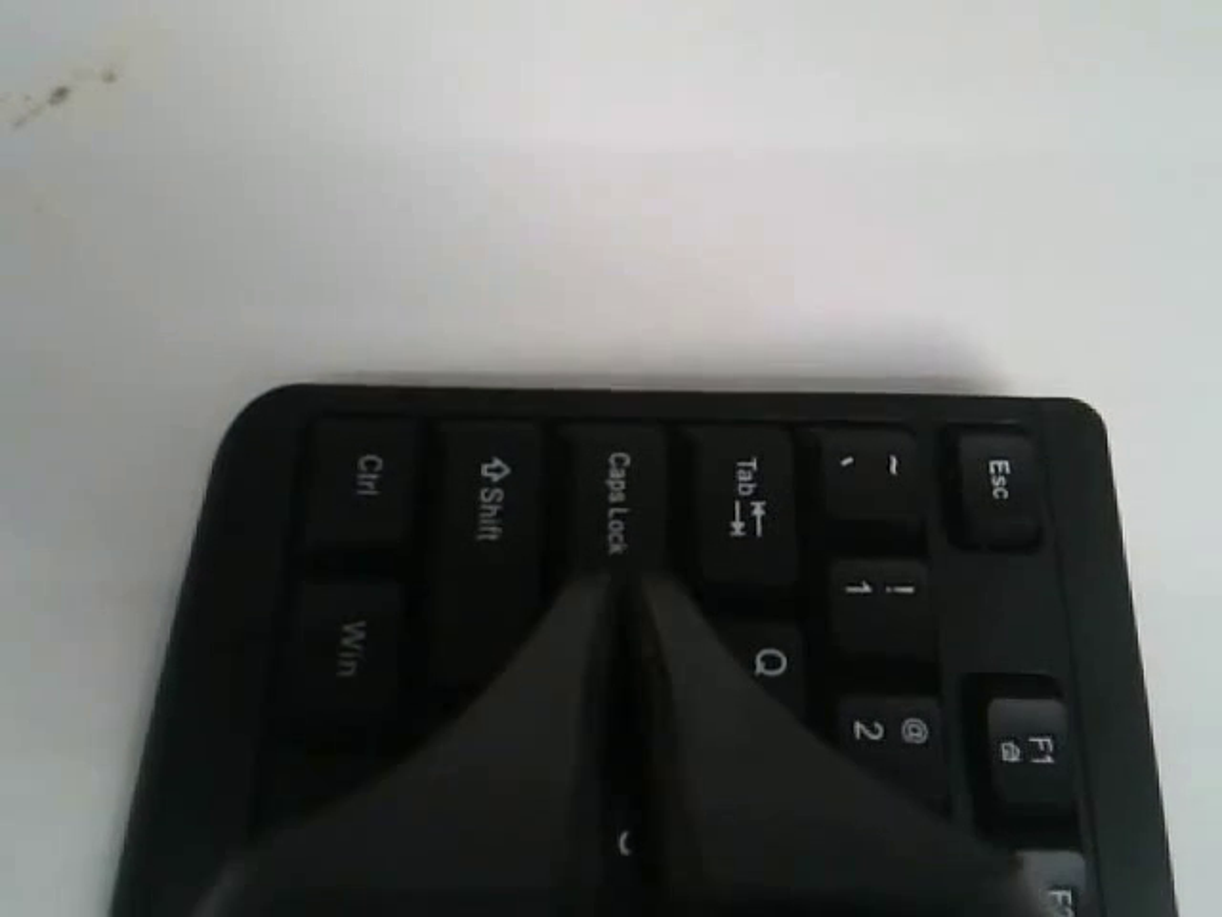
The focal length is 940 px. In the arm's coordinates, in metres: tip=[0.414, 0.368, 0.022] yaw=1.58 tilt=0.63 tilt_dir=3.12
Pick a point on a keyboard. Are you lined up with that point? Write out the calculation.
Keyboard: at (902, 558)
Where the gripper would land if lowered vertically: (610, 684)
Error right in the picture: about 0.041 m
Error up in the picture: about 0.019 m
Picture right, in the arm's axes = (cos(yaw), sin(yaw)) = (cos(1.58), sin(1.58)) = (-0.009, 1.000)
Picture up, in the arm's axes = (-sin(yaw), cos(yaw)) = (-1.000, -0.009)
Move = error right * picture right + error up * picture up = 0.041 * (-0.009, 1.000) + 0.019 * (-1.000, -0.009) = (-0.019, 0.041) m
Target = tip + move = (0.414, 0.368) + (-0.019, 0.041) = (0.395, 0.409) m
Length of the move = sqrt((-0.019)^2 + 0.041^2) = 0.045 m
Lined up (within 0.02 m)? 0.045 >= 0.02, so no
